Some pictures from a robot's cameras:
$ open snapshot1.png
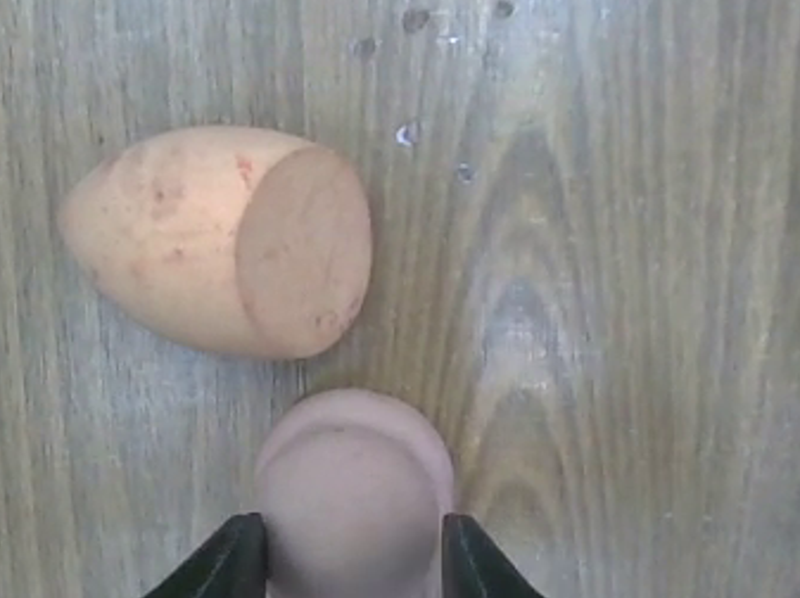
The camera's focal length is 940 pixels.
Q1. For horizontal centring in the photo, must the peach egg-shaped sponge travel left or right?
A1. Right.

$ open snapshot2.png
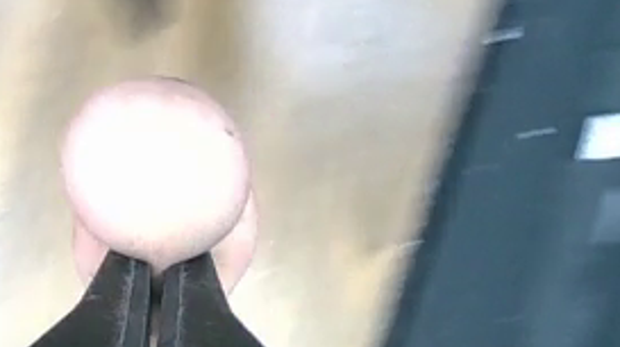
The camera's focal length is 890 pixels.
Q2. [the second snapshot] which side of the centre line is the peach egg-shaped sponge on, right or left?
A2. Left.

